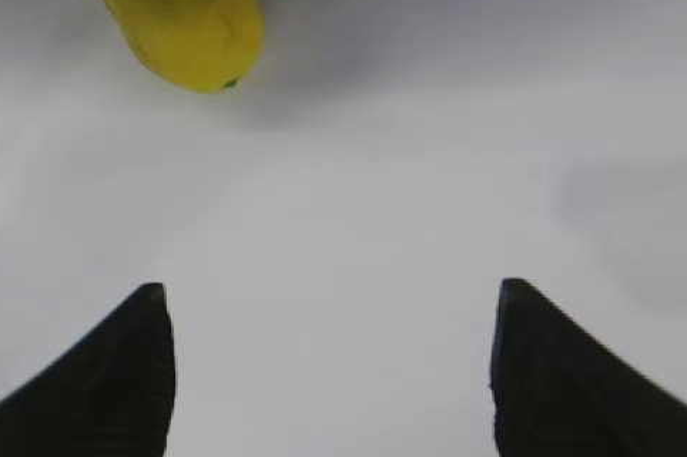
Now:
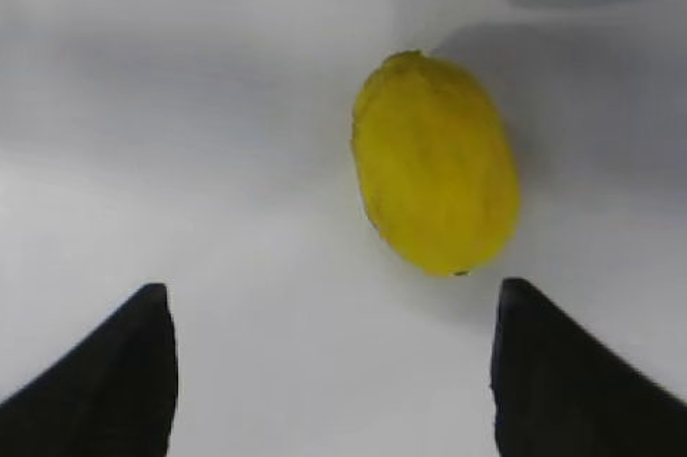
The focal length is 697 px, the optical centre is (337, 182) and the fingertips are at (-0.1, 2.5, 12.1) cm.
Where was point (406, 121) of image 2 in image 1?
out of view
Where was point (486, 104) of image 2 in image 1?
out of view
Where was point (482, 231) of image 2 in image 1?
[235, 46]
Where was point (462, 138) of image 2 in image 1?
out of view
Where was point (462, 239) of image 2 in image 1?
[223, 60]
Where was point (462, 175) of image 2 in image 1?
[202, 2]
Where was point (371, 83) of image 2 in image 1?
out of view
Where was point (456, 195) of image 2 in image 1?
[202, 21]
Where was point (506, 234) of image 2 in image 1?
[262, 44]
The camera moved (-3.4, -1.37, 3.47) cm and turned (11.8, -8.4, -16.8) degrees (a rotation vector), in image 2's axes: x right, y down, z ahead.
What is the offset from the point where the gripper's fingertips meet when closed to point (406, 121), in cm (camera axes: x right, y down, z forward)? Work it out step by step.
Match in image 1: out of view, so can't triangulate
Depth ≈ 20.6 cm
Right of the camera = (x - centre x) · depth / focal length = (406 - 337) · 20.6 / 697 = 2.0 cm
Down from the camera = (y - centre y) · depth / focal length = (121 - 182) · 20.6 / 697 = -1.8 cm
Offset = (right, down, depth) - fingertips = (2.0, -1.8, 20.6) - (-0.1, 2.5, 12.1) = (2.1, -4.3, 8.5) cm
Would closing now pinch that exact spot? no
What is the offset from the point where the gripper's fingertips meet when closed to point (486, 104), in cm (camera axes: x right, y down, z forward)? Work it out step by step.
Match in image 1: out of view, so can't triangulate
Depth ≈ 21.5 cm
Right of the camera = (x - centre x) · depth / focal length = (486 - 337) · 21.5 / 697 = 4.6 cm
Down from the camera = (y - centre y) · depth / focal length = (104 - 182) · 21.5 / 697 = -2.4 cm
Offset = (right, down, depth) - fingertips = (4.6, -2.4, 21.5) - (-0.1, 2.5, 12.1) = (4.7, -4.9, 9.4) cm
Would closing now pinch that exact spot? no
